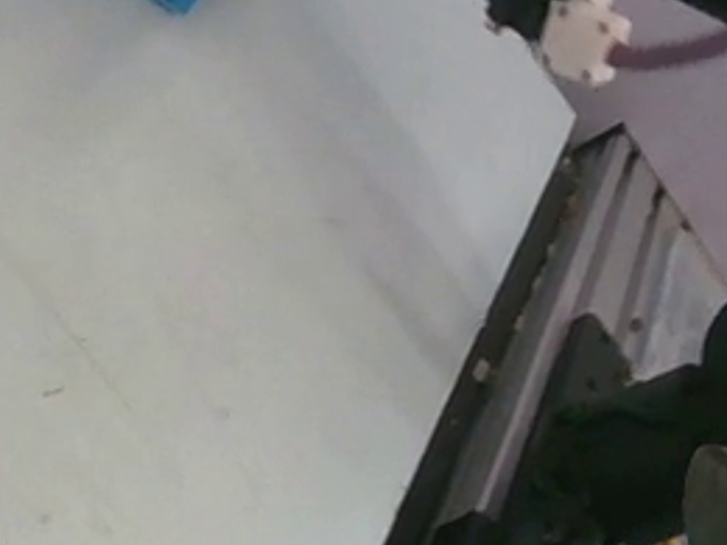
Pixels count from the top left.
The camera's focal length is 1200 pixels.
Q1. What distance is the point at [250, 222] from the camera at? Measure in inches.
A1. about 16.4 inches

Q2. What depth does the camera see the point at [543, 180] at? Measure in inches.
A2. about 24.9 inches

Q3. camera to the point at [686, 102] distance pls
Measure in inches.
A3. about 29.1 inches

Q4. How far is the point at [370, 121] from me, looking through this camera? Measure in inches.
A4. about 20.3 inches

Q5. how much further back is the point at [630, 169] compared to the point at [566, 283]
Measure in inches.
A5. about 5.8 inches

